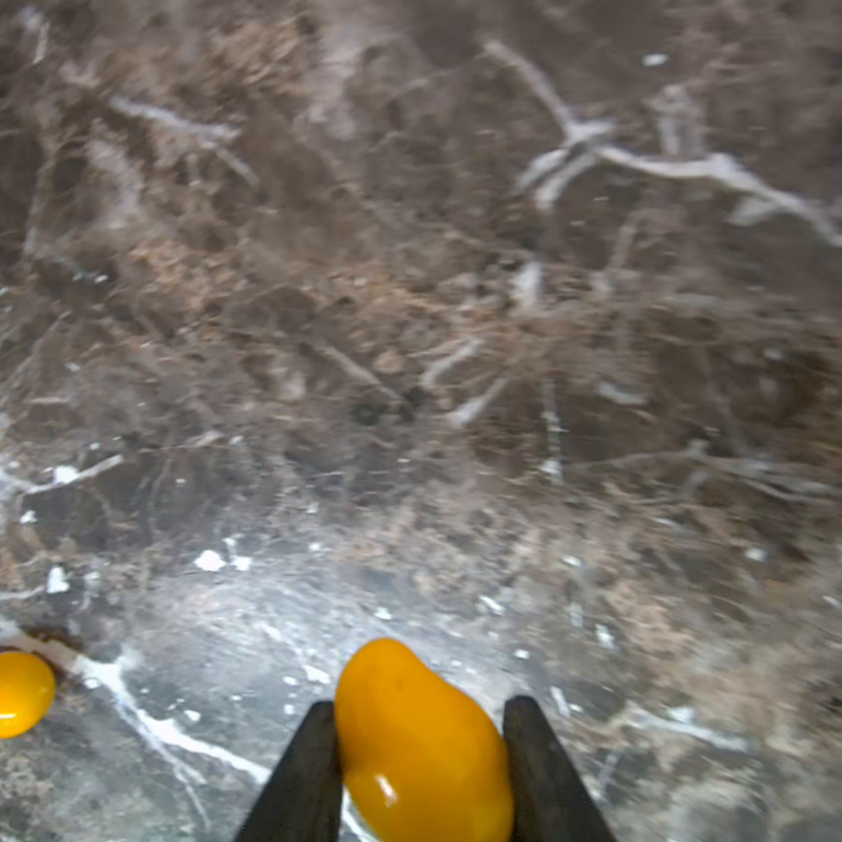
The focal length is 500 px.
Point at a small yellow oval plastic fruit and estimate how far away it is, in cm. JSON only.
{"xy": [419, 740], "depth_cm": 8.0}
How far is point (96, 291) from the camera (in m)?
0.184
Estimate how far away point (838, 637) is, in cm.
16.9
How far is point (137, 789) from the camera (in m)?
0.198
